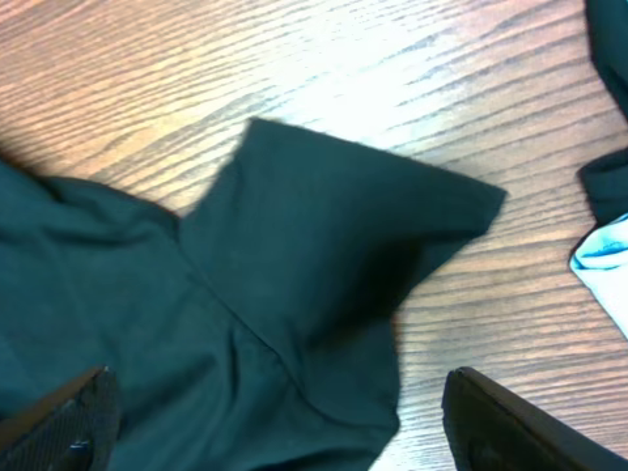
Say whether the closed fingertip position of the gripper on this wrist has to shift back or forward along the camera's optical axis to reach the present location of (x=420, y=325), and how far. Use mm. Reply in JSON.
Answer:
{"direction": "forward", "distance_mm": 163}

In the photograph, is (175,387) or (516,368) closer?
(516,368)

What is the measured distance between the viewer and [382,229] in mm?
252

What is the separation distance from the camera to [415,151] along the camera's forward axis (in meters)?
0.243

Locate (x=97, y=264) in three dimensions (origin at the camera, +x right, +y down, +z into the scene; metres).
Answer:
(-0.150, 0.020, 0.281)

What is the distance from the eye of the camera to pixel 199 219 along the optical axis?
10.49 inches

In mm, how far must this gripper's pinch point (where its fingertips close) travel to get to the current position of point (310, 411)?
191

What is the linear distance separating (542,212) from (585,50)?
0.276 ft

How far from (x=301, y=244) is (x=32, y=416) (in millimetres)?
200

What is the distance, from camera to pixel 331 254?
0.258 meters

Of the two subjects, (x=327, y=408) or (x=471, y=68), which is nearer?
(x=471, y=68)

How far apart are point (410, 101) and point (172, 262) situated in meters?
0.177

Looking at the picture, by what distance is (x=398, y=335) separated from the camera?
0.856ft

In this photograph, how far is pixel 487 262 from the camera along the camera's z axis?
24.7cm

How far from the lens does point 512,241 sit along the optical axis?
0.244m

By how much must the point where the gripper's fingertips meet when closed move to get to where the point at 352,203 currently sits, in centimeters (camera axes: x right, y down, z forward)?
(3.0, -5.3, 15.8)

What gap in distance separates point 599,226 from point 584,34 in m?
0.099

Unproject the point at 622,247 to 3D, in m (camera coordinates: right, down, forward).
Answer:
(0.151, 0.006, 0.219)

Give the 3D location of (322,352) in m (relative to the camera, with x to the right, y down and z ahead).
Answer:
(0.005, 0.072, 0.264)

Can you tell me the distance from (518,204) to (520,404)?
187 mm

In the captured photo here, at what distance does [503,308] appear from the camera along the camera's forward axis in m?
0.250

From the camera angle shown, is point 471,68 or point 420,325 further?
point 420,325

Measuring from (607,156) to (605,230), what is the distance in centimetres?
3.9

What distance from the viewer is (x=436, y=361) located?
0.260 meters

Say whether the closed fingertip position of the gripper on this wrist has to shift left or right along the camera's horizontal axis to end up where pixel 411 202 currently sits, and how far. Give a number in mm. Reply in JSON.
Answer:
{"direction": "right", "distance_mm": 63}
